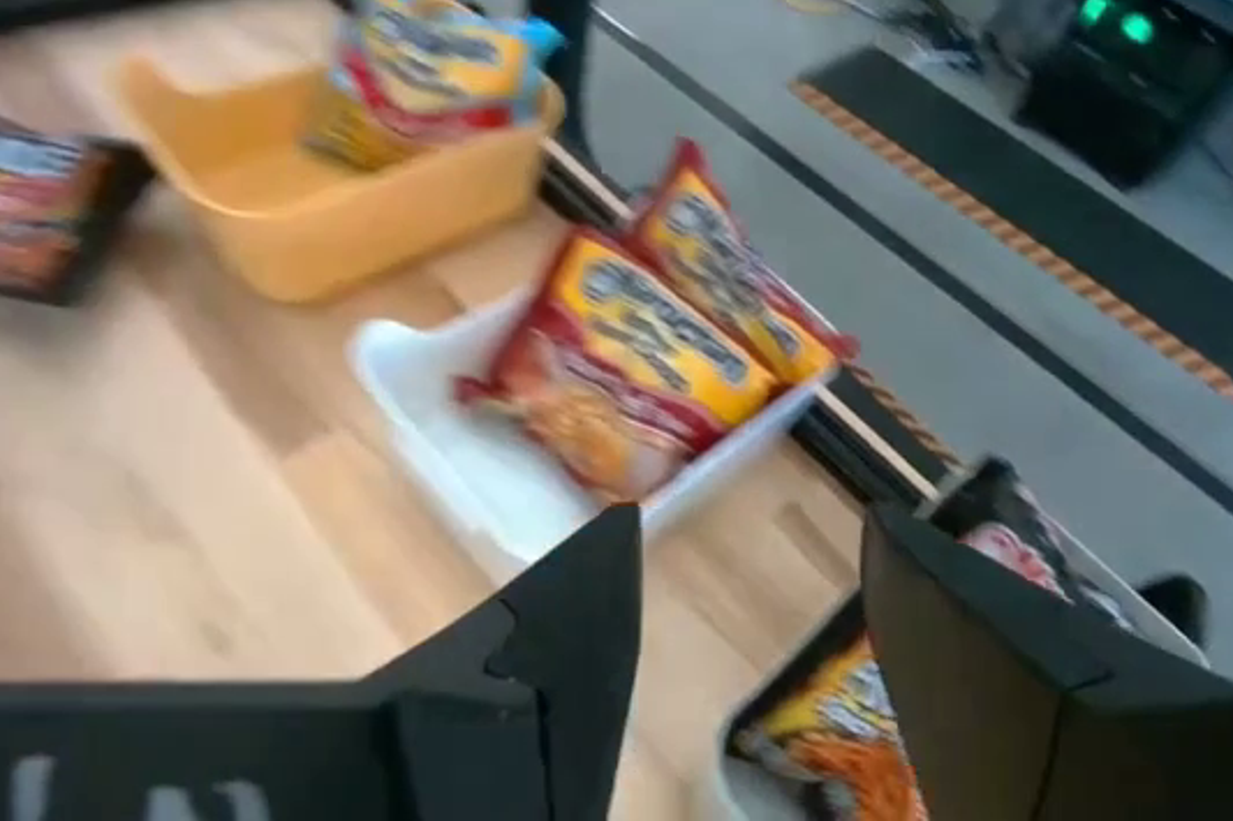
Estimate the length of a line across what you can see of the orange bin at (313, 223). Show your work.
True span ≈ 19.2 cm
Edge pixels: (164, 177), (532, 196)
Apparent span = sqrt((532 - 164)^2 + (196 - 177)^2) = 368 px
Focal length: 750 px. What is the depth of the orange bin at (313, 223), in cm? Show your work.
Distance = focal length * true span / apparent span = 750 * 19.2 / 368 = 39.1 cm
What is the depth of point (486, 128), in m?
0.441
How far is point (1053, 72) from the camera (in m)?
2.313
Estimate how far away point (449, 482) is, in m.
0.307
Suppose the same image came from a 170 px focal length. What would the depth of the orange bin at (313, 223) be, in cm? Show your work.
Distance = focal length * true span / apparent span = 170 * 19.2 / 368 = 8.9 cm
